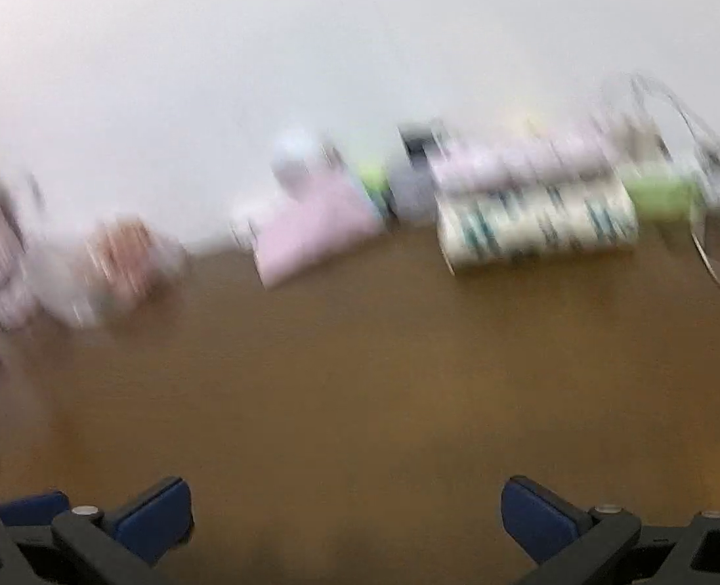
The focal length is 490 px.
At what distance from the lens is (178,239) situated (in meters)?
0.772

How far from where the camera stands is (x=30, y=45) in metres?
0.627

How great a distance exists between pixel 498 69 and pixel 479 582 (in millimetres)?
568

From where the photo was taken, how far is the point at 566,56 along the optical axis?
20.79 inches

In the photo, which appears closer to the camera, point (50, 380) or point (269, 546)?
point (269, 546)

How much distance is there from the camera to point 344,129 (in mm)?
640

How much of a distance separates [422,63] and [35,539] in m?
0.625

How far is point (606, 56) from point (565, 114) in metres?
0.099

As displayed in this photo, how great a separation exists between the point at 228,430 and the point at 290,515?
101 millimetres

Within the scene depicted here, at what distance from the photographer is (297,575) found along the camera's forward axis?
0.210 metres

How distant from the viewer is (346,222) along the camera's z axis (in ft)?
1.840

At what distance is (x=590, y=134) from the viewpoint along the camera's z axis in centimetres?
39.4

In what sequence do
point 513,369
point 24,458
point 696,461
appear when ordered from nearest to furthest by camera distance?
point 696,461 < point 513,369 < point 24,458

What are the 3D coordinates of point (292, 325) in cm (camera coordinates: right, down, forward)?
(-6.0, 2.9, 43.6)

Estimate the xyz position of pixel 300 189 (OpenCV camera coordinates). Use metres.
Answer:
(-0.075, -0.133, 0.621)

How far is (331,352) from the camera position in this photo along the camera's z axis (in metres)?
0.382

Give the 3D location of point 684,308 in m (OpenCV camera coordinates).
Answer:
(0.236, 0.003, 0.303)

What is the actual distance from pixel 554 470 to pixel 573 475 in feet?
0.035

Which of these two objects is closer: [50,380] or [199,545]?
[199,545]

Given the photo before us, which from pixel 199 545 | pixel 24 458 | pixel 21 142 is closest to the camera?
pixel 199 545

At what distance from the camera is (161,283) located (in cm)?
66.8

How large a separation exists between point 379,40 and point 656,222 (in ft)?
1.284

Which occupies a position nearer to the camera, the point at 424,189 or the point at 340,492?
the point at 340,492
